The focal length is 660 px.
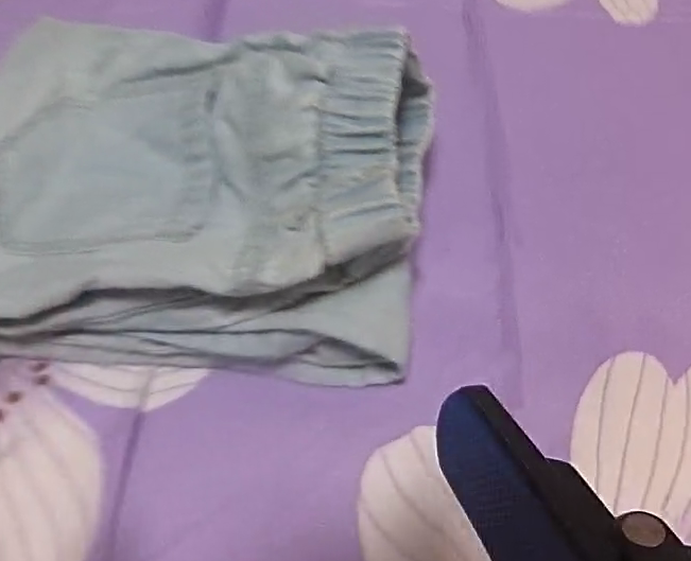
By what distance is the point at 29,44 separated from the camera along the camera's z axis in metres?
0.337

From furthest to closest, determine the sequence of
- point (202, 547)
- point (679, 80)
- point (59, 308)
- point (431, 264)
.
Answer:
point (679, 80) → point (431, 264) → point (59, 308) → point (202, 547)

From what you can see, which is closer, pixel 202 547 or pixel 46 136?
pixel 202 547

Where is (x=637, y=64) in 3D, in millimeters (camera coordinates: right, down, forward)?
(192, -126, 369)

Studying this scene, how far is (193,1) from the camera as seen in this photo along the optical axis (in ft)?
1.384

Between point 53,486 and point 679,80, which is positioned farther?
point 679,80

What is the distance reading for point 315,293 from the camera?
245mm

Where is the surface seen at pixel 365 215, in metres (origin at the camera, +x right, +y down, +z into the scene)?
(0.008, -0.023, 0.238)

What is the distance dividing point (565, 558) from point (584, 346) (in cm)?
19.1

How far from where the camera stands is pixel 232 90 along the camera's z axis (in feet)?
0.985

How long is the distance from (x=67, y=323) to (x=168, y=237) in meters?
0.054

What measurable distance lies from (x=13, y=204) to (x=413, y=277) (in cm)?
18.5

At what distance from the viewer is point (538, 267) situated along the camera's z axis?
27.9 cm

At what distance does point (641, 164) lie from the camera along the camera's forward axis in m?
0.318

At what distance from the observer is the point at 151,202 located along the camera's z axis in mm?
274

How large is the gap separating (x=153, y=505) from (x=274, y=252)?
102 millimetres

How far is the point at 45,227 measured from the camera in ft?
0.873

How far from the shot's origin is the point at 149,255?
0.811 feet

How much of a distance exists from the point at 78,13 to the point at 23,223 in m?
0.237

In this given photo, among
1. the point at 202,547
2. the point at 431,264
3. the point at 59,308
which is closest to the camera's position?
the point at 202,547

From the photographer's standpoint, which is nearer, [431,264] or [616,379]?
[616,379]

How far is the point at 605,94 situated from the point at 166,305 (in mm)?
273

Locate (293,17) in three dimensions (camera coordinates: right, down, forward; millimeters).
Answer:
(-29, -169, 399)
